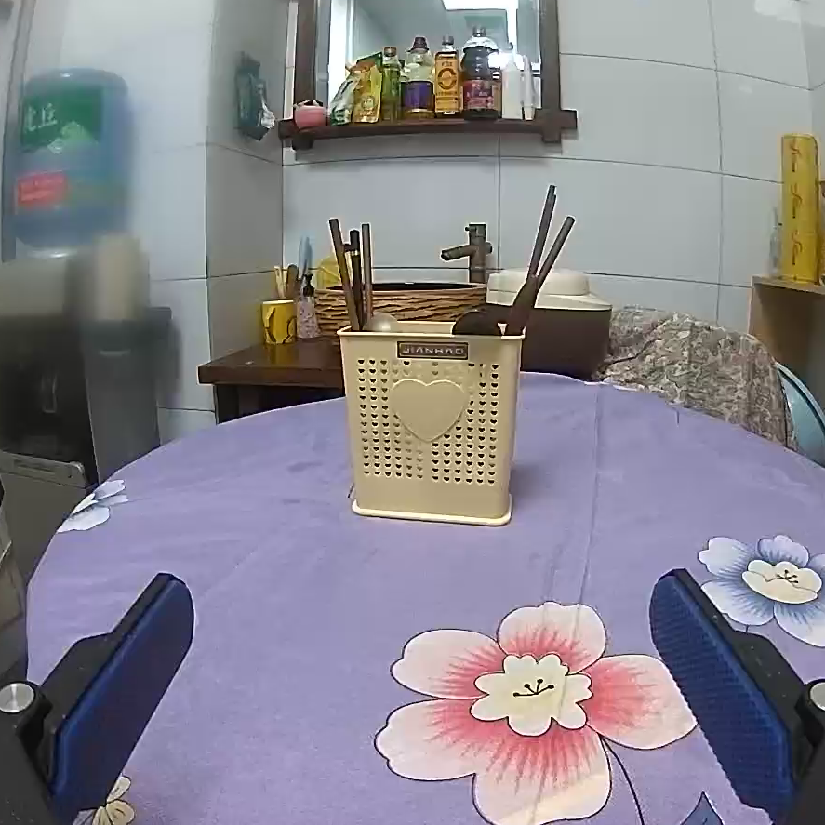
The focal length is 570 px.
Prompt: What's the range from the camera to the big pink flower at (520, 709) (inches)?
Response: I'd estimate 10.2 in.

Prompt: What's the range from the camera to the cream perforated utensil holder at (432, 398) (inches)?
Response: I'd estimate 17.0 in.

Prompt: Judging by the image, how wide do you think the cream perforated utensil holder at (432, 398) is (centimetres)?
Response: About 13.0 cm across.

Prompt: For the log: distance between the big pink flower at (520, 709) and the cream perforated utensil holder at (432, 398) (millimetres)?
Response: About 240 mm.

